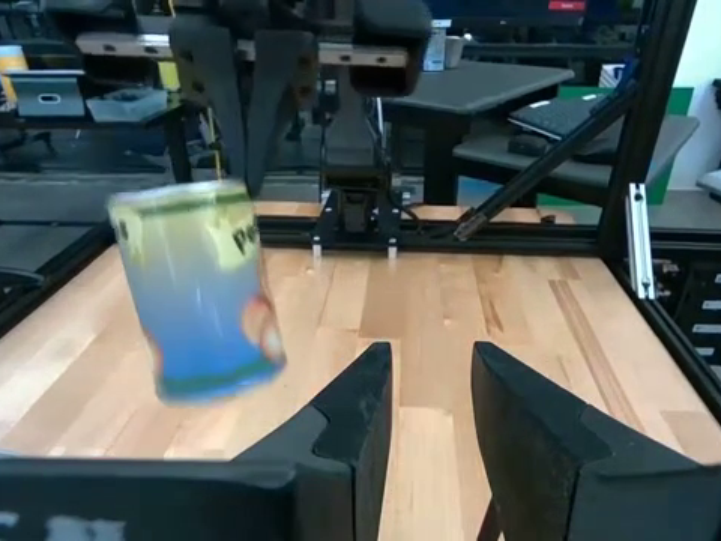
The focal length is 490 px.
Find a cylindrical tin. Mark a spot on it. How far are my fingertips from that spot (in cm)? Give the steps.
Where the fingertips would meet: at (429, 360), depth ≈ 11.0 cm
Cylindrical tin: at (185, 224), depth ≈ 21.1 cm
Forward = object depth − fingertip depth = 21.1 − 11.0 = 10.1 cm
Right of the fingertips ≈ -9.7 cm
Down from the fingertips ≈ -4.1 cm
Distance = √(forward² + right² + down²) = √(10.1² + (-9.7)² + (-4.1)²) = 14.6 cm
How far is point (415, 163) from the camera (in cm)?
103.2
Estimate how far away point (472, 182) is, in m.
1.018
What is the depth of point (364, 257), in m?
0.691
